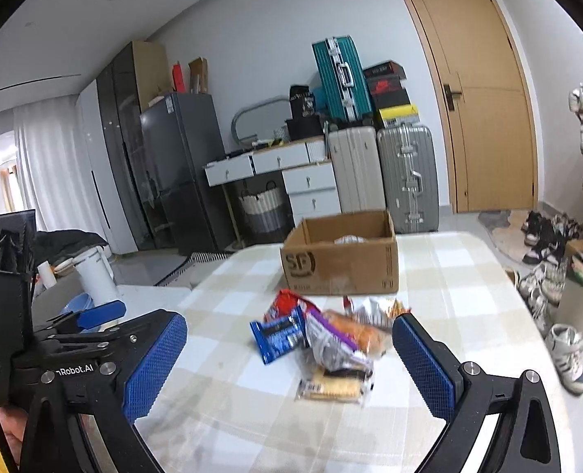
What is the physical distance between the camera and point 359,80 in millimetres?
1289

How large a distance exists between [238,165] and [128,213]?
1659 mm

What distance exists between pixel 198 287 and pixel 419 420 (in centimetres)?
55.3

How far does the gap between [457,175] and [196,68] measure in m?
2.503

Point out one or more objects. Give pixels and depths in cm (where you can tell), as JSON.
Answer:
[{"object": "open cardboard box", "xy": [339, 263], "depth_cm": 40.5}, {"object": "clear cracker pack", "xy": [333, 388]}, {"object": "silver-and-purple bag", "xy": [333, 343], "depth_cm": 26.4}, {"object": "blue packet", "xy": [278, 336], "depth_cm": 33.8}]

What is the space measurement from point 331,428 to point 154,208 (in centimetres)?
253.6

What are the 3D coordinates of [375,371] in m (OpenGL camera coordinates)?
(0.102, -0.163, -0.262)

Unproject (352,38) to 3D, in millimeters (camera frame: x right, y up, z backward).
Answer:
(482, 1555, -1472)

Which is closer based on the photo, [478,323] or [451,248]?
[478,323]

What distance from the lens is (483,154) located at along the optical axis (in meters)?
1.496

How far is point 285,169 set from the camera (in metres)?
1.641

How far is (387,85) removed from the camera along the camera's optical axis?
1310mm

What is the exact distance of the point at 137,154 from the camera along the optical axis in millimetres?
2059

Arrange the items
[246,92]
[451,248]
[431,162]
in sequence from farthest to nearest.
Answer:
[246,92]
[431,162]
[451,248]

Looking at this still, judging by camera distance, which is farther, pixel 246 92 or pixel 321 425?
pixel 246 92

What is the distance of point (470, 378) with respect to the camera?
56 mm

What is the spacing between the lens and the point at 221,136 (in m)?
2.184

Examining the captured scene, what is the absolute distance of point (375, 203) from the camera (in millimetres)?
1508
